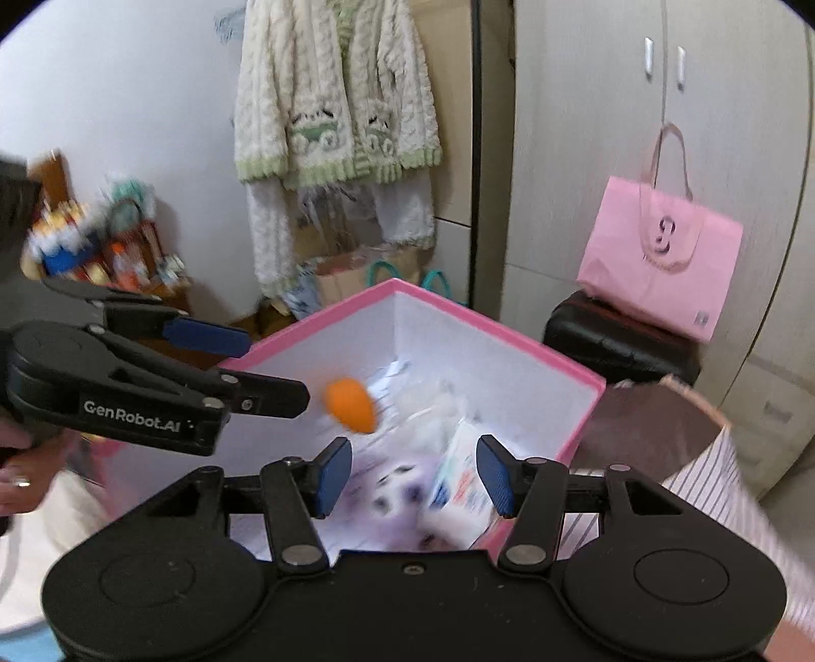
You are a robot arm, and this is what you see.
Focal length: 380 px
In the real scene, the orange toy located at (352, 405) and the blurred purple plush located at (387, 489) are separated by 9 cm, point to point.
The real-world width of the orange toy is close to 4 cm.
Depth-wise, of the orange toy and the blurred purple plush, the nearer is the blurred purple plush.
